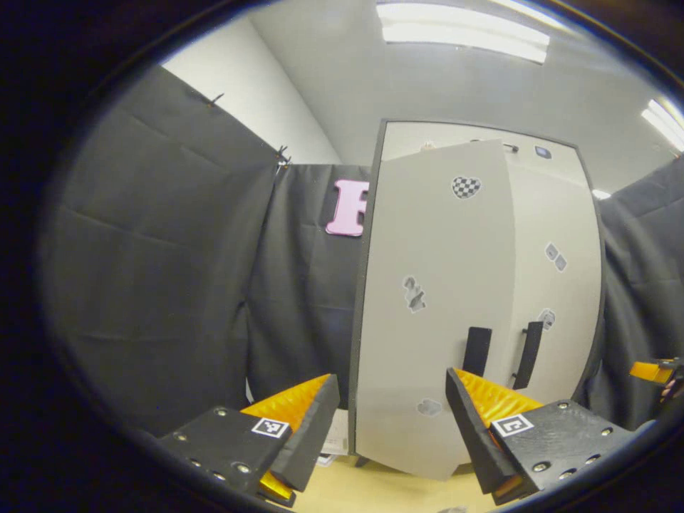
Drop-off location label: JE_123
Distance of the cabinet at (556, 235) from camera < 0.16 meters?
no
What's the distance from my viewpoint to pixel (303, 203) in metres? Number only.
1.132
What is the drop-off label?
JE_123
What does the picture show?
A fisheye view past a black and orange gripper shows a pale cabinet with stickers and dark handles, one of its doors ajar, in front of black curtains.
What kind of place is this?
An indoor area with black curtains
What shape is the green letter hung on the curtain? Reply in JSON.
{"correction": "The letter on the curtain is pink, not green", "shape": "partly hidden, looks like an R or F"}
